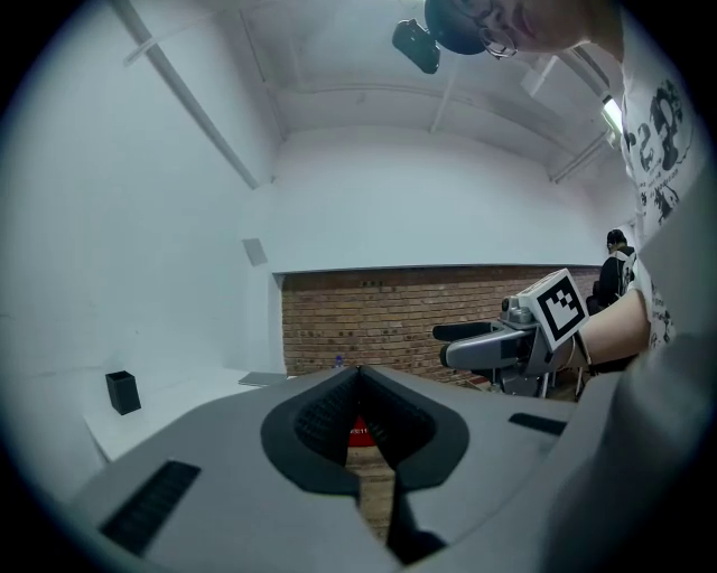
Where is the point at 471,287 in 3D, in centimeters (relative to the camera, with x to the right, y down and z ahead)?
(117.0, 3.7, 160.8)

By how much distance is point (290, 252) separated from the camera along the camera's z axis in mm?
1405

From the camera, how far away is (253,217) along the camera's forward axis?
129.6cm

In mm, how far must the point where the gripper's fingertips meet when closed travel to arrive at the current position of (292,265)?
1425

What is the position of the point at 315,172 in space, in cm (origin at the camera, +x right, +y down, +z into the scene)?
(-46.7, -115.1, 154.5)

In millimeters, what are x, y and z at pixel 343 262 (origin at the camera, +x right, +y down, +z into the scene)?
(-146, -182, 1436)

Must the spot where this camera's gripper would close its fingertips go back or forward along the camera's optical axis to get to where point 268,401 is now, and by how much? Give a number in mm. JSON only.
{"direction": "back", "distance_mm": 52}

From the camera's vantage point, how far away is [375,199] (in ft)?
5.011

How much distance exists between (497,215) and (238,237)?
264.1 centimetres

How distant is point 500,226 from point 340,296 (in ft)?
6.440

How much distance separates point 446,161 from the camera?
165.4cm

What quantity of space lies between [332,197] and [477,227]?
1541 mm

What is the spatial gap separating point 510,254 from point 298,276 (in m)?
2.313

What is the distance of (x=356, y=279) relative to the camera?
1566 mm

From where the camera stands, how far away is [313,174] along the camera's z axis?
1.541 metres

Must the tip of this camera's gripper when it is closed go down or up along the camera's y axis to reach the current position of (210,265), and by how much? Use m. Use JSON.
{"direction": "up", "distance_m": 0.162}

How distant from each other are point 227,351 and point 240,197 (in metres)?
1.162

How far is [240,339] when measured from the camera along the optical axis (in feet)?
3.524

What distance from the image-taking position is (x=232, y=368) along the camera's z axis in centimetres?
93.1

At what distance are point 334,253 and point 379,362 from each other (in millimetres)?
1066

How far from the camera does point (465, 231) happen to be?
60.52 inches

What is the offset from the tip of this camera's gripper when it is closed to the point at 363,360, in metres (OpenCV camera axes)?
(0.021, 0.658, 1.360)
